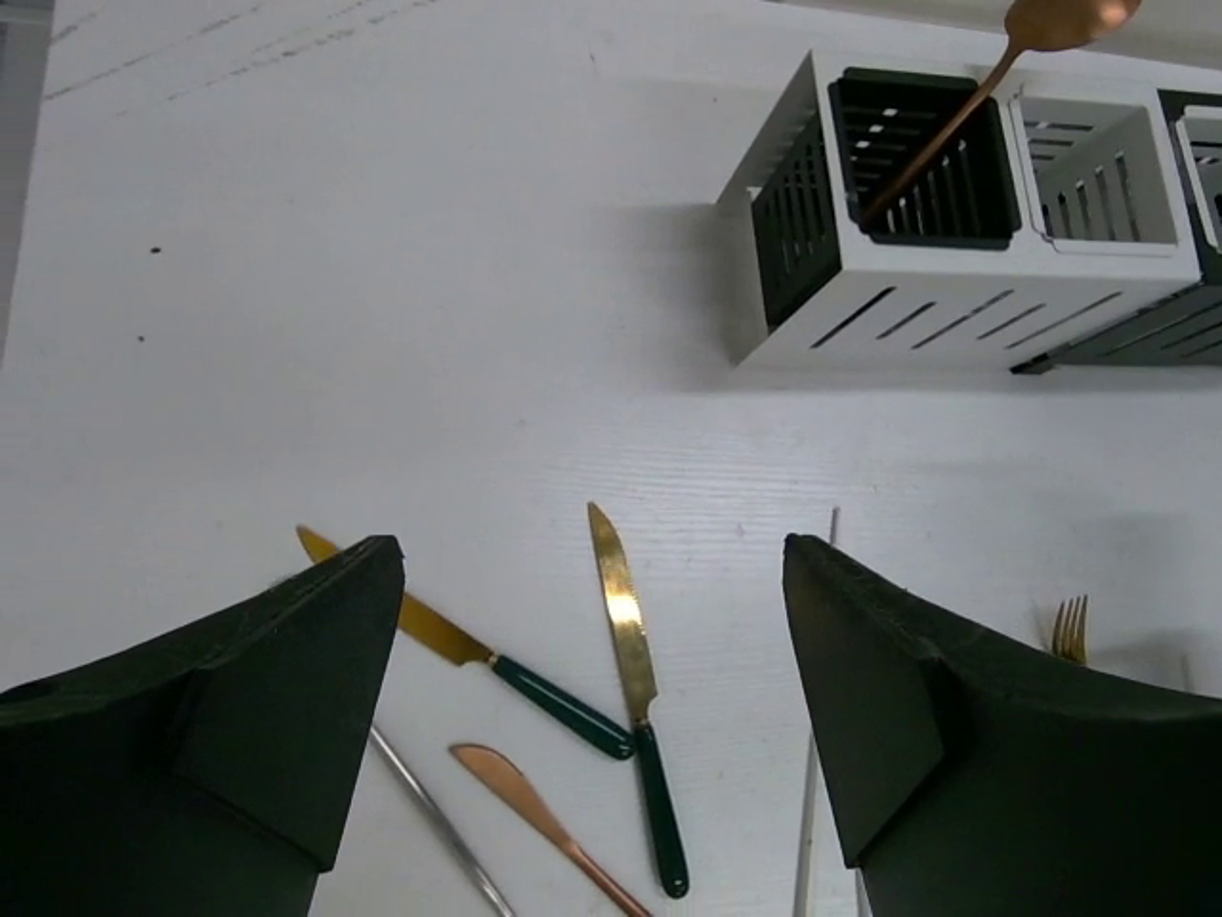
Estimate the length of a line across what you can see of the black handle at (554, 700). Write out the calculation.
True span ≈ 8.2 cm
Opposite edges: (495, 661), (633, 753)
Apparent span = sqrt((633 - 495)^2 + (753 - 661)^2) = 166 px
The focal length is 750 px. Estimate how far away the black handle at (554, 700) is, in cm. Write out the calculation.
Distance = focal length * true span / apparent span = 750 * 8.2 / 166 = 37.0 cm
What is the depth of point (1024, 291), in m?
0.35
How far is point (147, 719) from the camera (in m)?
0.07
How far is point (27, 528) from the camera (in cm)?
34.2
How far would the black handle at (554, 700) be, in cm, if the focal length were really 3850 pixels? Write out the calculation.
Distance = focal length * true span / apparent span = 3850 * 8.2 / 166 = 190.2 cm
